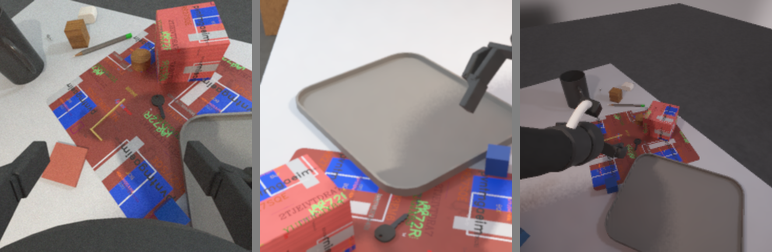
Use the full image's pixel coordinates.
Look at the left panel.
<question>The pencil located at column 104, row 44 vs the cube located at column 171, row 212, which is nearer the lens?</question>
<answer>the cube</answer>
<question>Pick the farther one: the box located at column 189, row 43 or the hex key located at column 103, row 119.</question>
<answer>the hex key</answer>
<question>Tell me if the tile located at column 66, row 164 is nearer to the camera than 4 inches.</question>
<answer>nope</answer>
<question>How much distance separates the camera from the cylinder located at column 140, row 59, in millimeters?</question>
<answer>about 271 millimeters</answer>
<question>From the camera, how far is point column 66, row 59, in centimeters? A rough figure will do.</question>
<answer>about 33 centimeters</answer>
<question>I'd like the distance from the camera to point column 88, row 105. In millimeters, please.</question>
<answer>about 269 millimeters</answer>
